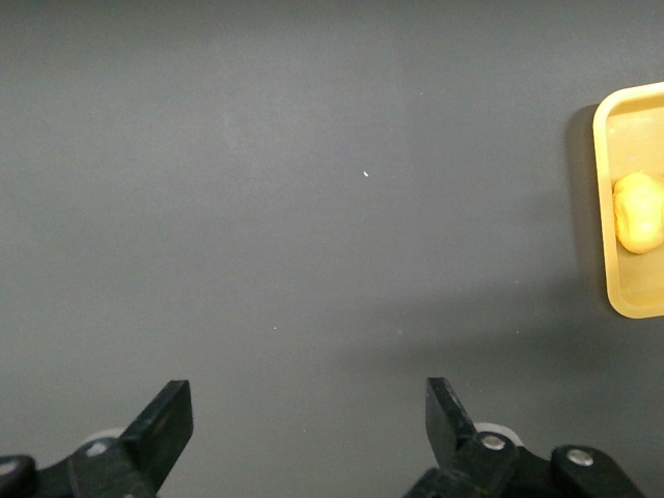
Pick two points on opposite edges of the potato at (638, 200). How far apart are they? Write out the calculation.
Physical size ≈ 9.1 cm
Edge pixels: (638, 171), (638, 253)
Apparent size = 253 - 171 = 82 px
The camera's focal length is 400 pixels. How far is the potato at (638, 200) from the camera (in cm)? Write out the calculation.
Distance = focal length × physical size / apparent size = 400 × 9.1 / 82 = 44.4 cm
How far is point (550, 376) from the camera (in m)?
0.511
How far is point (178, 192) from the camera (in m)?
0.500
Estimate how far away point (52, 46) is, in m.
0.483
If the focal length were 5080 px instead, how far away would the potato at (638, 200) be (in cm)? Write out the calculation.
Distance = focal length × physical size / apparent size = 5080 × 9.1 / 82 = 563.8 cm
